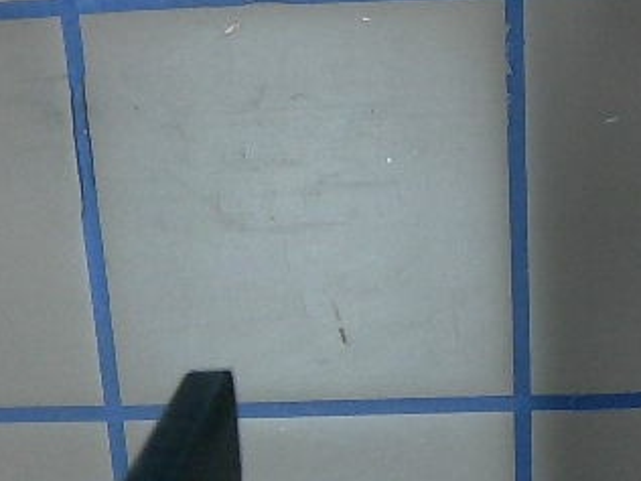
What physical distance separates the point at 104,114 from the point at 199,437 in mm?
428

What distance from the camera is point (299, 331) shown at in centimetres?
55.4

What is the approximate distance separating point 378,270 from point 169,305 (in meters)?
0.121

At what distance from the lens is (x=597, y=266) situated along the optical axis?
1.691 feet

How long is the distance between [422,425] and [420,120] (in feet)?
0.586

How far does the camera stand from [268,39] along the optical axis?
50.9 cm

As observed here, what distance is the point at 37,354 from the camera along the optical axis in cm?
58.2

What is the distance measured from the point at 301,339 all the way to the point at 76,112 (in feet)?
0.580

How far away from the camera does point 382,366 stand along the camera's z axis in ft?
1.811

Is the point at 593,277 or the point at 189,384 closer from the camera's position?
the point at 189,384

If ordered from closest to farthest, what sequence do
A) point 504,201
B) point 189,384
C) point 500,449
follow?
1. point 189,384
2. point 504,201
3. point 500,449

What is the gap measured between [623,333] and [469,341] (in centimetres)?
8.7

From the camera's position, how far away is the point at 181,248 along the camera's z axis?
1.806 feet

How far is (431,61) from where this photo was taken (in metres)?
0.498

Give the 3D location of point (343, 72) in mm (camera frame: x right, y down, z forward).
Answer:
(12, -90, 507)

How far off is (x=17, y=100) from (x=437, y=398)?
286 millimetres

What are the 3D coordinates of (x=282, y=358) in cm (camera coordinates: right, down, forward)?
(-2.0, 6.7, 56.0)

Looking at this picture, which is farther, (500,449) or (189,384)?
(500,449)

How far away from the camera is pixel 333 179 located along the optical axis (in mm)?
525

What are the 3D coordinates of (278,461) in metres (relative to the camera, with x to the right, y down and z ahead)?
(-0.023, 0.129, 0.579)

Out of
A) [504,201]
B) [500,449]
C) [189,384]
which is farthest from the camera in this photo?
[500,449]

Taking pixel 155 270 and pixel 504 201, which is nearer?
pixel 504 201

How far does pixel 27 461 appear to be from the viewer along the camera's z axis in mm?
603
